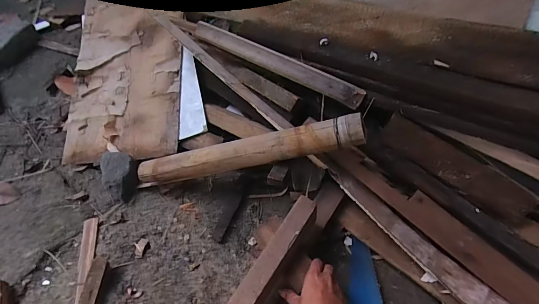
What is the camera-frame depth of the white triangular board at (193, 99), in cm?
89.0
